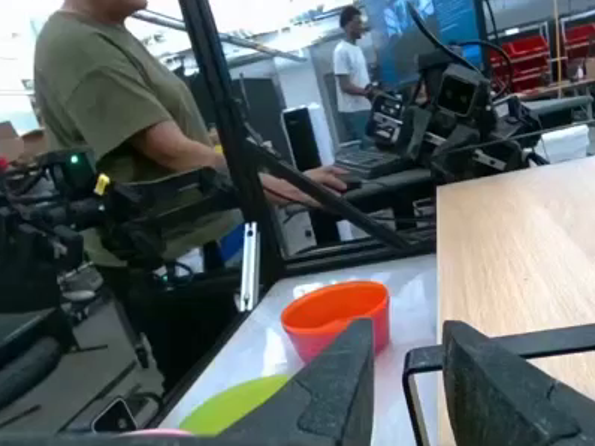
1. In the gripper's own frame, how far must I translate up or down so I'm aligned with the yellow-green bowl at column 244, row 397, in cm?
down 20.4 cm
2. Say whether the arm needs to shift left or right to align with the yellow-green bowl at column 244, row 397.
left
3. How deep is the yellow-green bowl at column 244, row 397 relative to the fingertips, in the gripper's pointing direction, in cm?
24.6 cm
